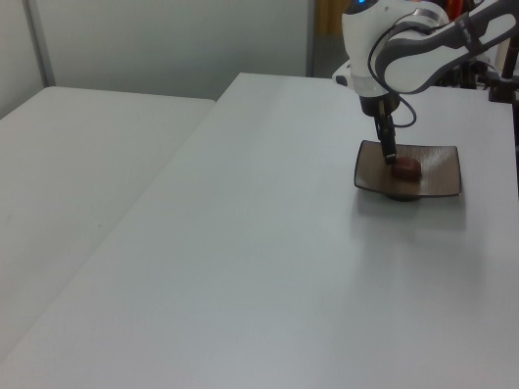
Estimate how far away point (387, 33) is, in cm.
106.2
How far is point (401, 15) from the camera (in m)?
1.031
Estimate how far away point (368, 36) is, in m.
1.057
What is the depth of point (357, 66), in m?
1.117
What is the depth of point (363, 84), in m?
1.137
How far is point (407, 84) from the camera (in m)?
0.996
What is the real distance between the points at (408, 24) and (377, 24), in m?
0.056
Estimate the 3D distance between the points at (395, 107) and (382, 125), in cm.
4.4
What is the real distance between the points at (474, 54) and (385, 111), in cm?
25.2
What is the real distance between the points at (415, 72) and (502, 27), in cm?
13.8
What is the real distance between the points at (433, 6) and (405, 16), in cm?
5.3
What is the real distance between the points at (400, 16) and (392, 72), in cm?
11.8
